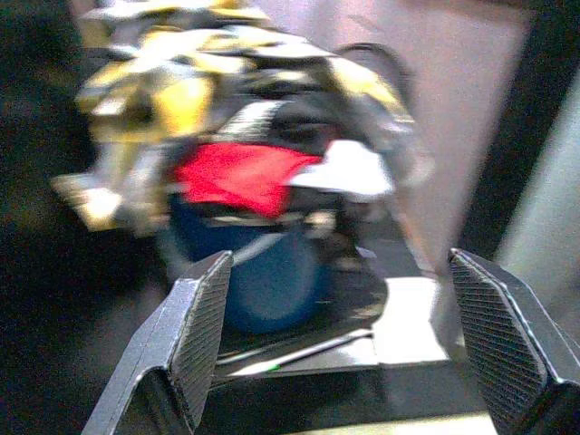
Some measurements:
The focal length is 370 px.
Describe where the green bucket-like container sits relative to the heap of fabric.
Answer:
The bucket-like container is actually blue, and it sits beneath the heap of fabric.
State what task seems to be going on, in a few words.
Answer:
Handling or sorting laundry
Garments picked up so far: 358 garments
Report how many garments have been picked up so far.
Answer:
So far, 358 garments have been picked up.
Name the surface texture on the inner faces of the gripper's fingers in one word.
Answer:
Ridged
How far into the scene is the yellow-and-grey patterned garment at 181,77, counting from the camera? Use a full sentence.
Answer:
From the viewpoint of this photo, the yellow-and-grey patterned garment at 181,77 is 33.4 centimetres away.
